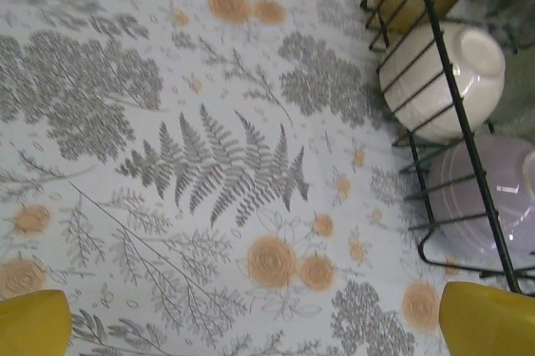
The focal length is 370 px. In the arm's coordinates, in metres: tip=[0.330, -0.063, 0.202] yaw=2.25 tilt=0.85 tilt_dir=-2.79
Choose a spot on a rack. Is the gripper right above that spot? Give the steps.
Rack: pixel (429, 227)
Going straight down, the gripper lands at: (162, 302)
Offset right in the picture ≈ 0.233 m
Offset up in the picture ≈ 0.060 m
Picture right, in the arm's axes = (cos(yaw), sin(yaw)) = (cos(2.25), sin(2.25)) = (-0.628, 0.778)
Picture up, in the arm's axes = (-sin(yaw), cos(yaw)) = (-0.778, -0.628)
Move = offset right × picture right + offset up × picture up = 0.233 × (-0.628, 0.778) + 0.060 × (-0.778, -0.628) = (-0.193, 0.144) m
Target = tip + move = (0.330, -0.063) + (-0.193, 0.144) = (0.137, 0.081) m
Length of the move = √((-0.193)² + 0.144²) = 0.241 m
Lined up (within 0.02 m)? 0.241 ≥ 0.02, so no
